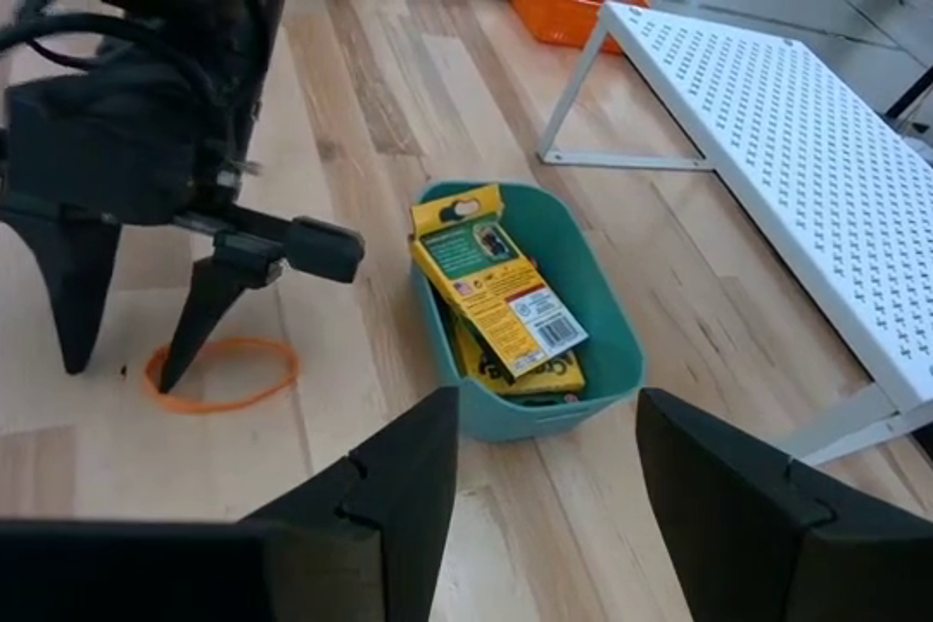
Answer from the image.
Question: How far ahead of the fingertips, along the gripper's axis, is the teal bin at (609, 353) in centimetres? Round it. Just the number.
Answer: 21

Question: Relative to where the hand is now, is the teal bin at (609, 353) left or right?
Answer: right

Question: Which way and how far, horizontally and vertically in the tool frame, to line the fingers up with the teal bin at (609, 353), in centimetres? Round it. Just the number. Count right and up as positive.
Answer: [5, -8]

